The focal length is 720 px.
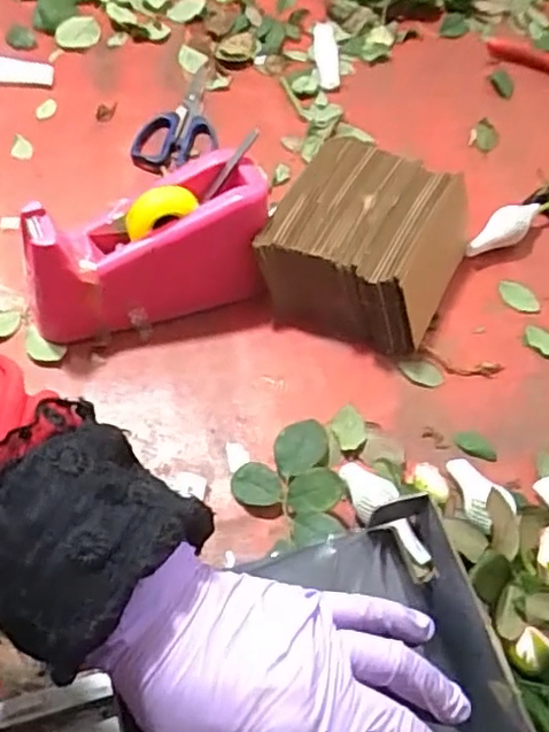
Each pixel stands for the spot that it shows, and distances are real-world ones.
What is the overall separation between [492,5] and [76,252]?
61.7 centimetres

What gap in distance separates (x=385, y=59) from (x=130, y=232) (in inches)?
16.62

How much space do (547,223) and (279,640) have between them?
54.3 cm

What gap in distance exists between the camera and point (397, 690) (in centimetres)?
30.6

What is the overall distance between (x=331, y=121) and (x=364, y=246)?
25.3cm

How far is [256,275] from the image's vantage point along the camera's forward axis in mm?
619

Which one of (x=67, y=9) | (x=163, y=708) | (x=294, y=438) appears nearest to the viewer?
(x=163, y=708)

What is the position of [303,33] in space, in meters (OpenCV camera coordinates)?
(0.033, -0.371, 0.838)

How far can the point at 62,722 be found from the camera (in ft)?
1.423

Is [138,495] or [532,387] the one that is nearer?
[138,495]

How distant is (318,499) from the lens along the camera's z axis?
50.7 cm

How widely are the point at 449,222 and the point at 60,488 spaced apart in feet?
1.515

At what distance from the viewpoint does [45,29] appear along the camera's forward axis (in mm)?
836

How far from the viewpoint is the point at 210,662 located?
0.278 meters

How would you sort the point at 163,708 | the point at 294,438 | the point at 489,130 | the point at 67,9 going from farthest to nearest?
1. the point at 67,9
2. the point at 489,130
3. the point at 294,438
4. the point at 163,708

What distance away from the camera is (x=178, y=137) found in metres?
0.742

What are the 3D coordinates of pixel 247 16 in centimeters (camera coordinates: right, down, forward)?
(-3.0, -39.5, 85.2)

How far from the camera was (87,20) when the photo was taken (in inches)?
32.69

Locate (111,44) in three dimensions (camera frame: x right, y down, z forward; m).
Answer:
(-0.178, -0.352, 0.824)

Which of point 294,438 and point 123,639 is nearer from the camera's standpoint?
point 123,639

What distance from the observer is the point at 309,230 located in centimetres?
59.0

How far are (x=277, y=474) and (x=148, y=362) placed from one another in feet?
0.495

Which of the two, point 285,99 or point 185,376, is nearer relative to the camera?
point 185,376
